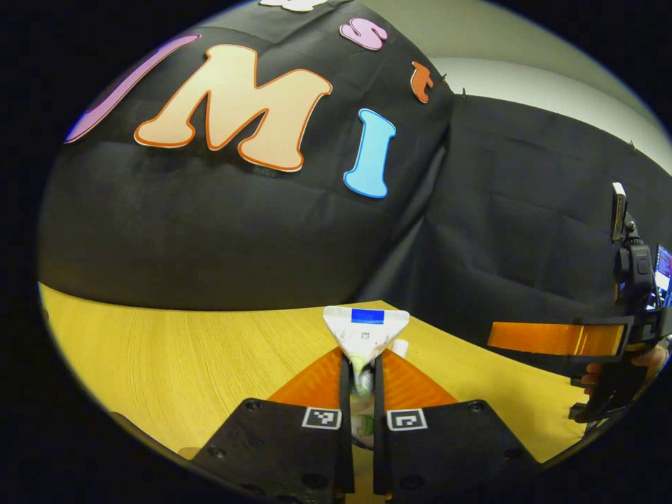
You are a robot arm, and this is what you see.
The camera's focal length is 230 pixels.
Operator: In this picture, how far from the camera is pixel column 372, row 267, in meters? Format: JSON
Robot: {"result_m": 0.677}
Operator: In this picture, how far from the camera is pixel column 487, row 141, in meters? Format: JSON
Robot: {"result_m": 0.593}
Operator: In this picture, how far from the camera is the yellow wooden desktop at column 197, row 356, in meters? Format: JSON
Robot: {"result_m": 0.268}
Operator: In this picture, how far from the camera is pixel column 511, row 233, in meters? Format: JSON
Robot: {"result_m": 0.555}
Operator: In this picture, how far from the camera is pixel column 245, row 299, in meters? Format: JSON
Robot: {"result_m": 0.466}
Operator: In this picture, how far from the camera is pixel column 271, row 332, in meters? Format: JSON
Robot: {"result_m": 0.417}
